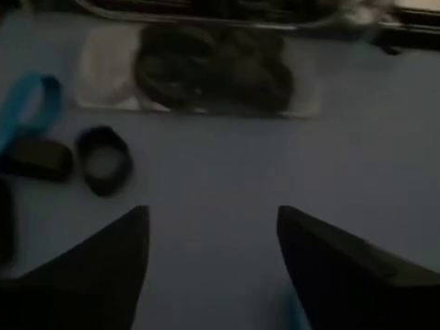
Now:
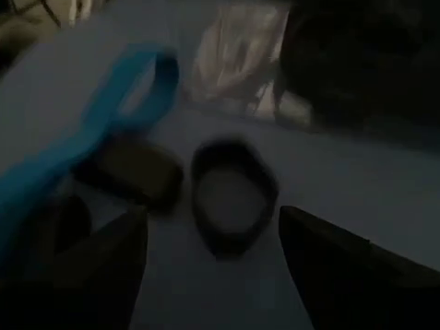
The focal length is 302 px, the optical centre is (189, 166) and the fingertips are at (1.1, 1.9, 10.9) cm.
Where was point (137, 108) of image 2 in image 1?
[34, 117]
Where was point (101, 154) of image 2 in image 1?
[11, 149]
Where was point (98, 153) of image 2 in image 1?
[9, 149]
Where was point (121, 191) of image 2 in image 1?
[30, 171]
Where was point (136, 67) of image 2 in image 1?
[26, 92]
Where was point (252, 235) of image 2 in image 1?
[120, 179]
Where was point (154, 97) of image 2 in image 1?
[45, 109]
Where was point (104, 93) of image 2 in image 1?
[8, 109]
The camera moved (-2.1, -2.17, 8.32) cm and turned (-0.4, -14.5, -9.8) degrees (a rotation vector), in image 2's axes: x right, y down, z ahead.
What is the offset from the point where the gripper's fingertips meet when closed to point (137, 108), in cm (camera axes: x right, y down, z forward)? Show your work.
Same point in image 1: (34, 117)
Lens distortion: small
With the camera's turn undone = (34, 117) rotated by (0.4, 14.5, 9.8) degrees = (130, 102)
Disparity in x = 130 − 137 = -7 px, too small to triangulate
Estimated depth ≈ 16.6 cm
Right of the camera = (x − centre x) × depth / focal length = (137 − 189) × 16.6 / 302 = -2.9 cm
Down from the camera = (y − centre y) × depth / focal length = (108 − 166) × 16.6 / 302 = -3.2 cm
From the fingertips = (right, down, depth) − fingertips = (-2.9, -3.2, 16.6) − (1.1, 1.9, 10.9) = (-4.0, -5.1, 5.7) cm
Between the fingers? no
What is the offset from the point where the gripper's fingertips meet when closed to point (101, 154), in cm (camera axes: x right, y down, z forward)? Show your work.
Same point in image 1: (11, 149)
Lens distortion: small
With the camera's turn undone = (11, 149) rotated by (0.4, 14.5, 9.8) degrees = (107, 128)
Disparity in y = 128 − 154 = -26 px
Pixels from centre = 128 − 166 = -38 px
Depth = (focal length × move down − pixels from centre × move ahead) / disparity = (302 × (-2.17) − (-38) × 8.32) / (-26) = (-655.34 − (-316.16)) / (-26) = -339.18 / (-26) = 13.0 cm
Right of the camera = (x − centre x) × depth / focal length = (101 − 189) × 13.0 / 302 = -3.8 cm
Down from the camera = (y − centre y) × depth / focal length = (154 − 166) × 13.0 / 302 = -0.5 cm
From the fingertips = (right, down, depth) − fingertips = (-3.8, -0.5, 13.0) − (1.1, 1.9, 10.9) = (-4.9, -2.4, 2.1) cm
Between the fingers? no
